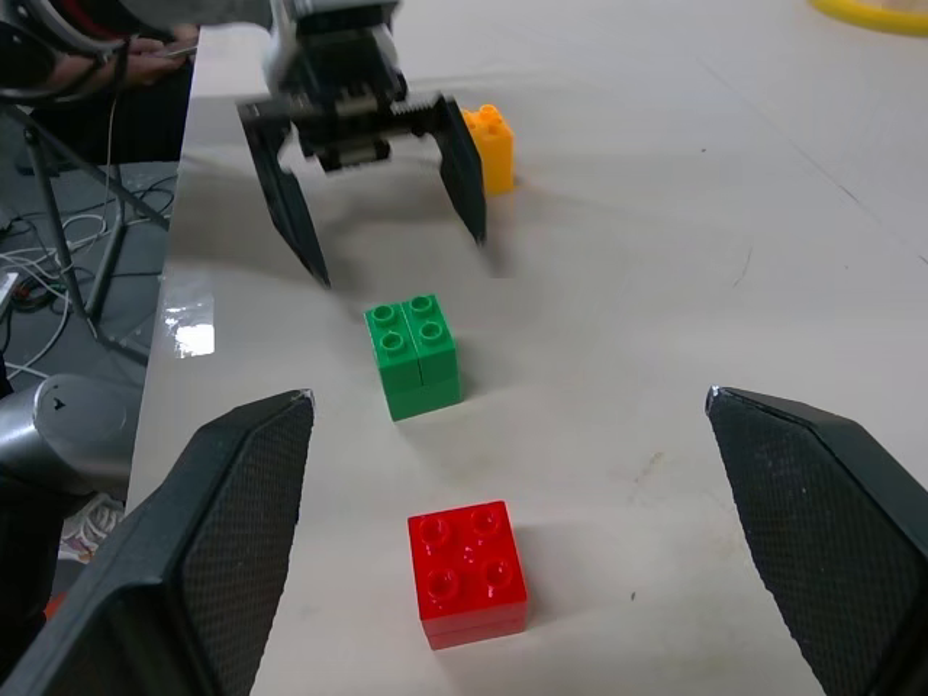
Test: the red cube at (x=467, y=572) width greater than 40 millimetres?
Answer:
no
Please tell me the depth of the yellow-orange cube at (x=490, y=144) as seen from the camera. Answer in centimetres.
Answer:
approx. 30.5 centimetres
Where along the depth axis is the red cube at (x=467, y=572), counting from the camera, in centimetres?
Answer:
approx. 16.0 centimetres
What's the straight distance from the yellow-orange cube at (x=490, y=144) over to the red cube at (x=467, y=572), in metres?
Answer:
approx. 0.225 metres
